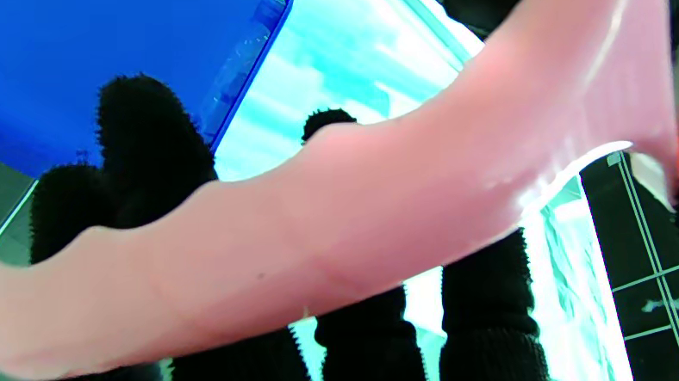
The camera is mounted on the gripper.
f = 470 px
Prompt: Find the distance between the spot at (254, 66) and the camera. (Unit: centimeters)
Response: 38.5 centimeters

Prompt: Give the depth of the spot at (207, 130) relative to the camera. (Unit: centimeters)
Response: 36.3 centimeters

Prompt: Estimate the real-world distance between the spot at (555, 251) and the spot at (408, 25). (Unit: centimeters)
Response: 57.4 centimeters

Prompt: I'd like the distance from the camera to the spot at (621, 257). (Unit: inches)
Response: 103.0 inches

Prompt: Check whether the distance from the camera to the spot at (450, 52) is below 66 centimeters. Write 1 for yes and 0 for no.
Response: 0

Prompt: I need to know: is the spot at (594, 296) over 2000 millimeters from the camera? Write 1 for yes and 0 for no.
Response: 0

